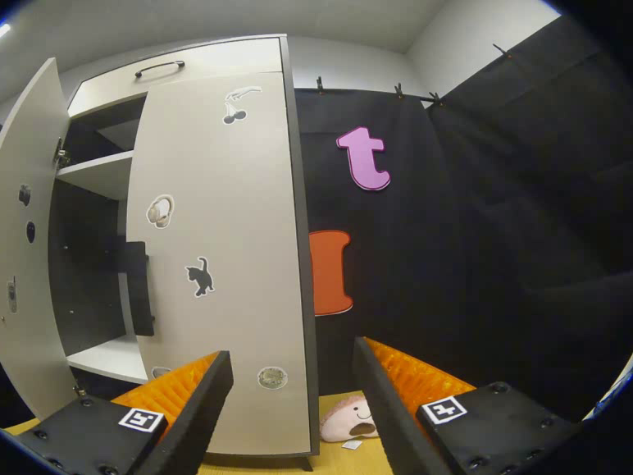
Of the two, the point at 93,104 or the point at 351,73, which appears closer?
the point at 93,104

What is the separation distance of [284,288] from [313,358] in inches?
5.01

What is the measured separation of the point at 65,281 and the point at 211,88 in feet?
1.816

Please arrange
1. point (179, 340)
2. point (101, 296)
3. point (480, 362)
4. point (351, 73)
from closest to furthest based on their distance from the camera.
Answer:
point (179, 340)
point (101, 296)
point (480, 362)
point (351, 73)

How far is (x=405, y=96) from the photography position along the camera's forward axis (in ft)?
3.370

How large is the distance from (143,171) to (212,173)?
0.122 meters

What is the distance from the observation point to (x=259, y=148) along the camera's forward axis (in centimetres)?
36.6

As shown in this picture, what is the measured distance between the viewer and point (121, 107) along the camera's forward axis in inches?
15.09

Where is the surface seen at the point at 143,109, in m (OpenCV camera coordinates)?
(-0.307, -0.270, 0.349)

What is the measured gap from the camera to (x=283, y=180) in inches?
14.41

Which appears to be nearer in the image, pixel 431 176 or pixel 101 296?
pixel 101 296

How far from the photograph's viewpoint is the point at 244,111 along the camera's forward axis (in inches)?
14.55

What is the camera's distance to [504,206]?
788 millimetres

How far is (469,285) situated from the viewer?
0.924 m

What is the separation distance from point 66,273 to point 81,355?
22.8 cm

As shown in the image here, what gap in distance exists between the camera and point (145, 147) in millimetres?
340

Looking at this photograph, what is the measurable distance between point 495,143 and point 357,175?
1.928 feet

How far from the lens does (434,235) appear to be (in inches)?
36.89

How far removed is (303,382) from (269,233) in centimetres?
26.0

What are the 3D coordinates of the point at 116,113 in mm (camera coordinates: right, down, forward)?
(-442, -325, 402)

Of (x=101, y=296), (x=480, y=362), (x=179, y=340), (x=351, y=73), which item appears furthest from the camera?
(x=351, y=73)

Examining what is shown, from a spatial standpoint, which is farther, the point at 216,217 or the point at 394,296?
the point at 394,296

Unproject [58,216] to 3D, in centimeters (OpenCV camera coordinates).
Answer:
(-54.5, -5.2, 35.3)
